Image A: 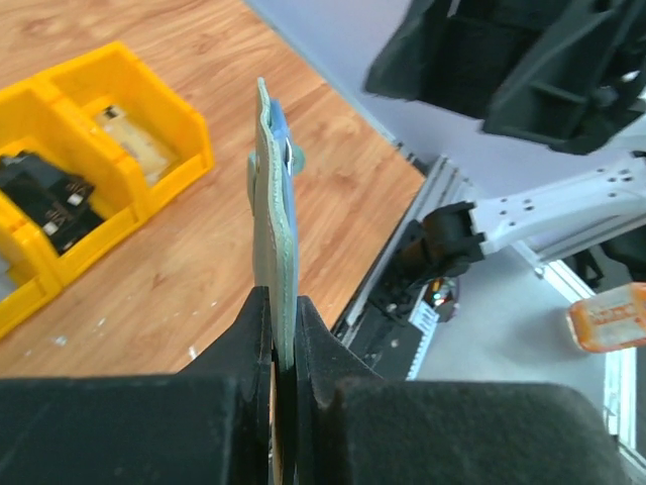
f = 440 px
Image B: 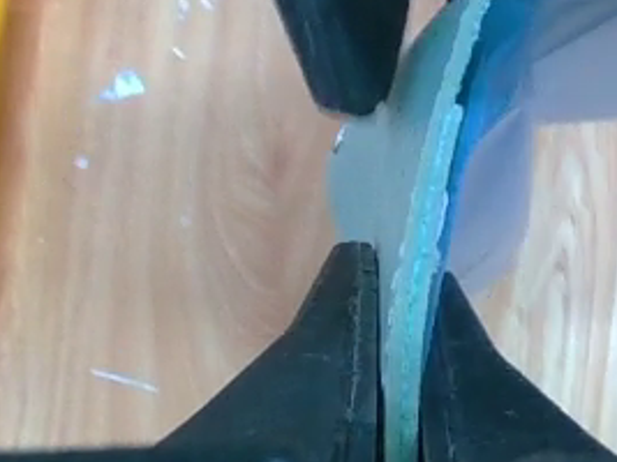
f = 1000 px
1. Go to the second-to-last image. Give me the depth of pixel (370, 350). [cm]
59.4 cm.
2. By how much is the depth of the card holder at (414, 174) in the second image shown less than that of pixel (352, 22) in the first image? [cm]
71.0 cm.
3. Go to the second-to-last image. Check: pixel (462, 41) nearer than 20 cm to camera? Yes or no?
No.
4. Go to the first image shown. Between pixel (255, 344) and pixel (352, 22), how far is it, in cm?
83.0 cm.
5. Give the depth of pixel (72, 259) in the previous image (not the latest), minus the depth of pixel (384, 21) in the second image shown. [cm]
28.2 cm.
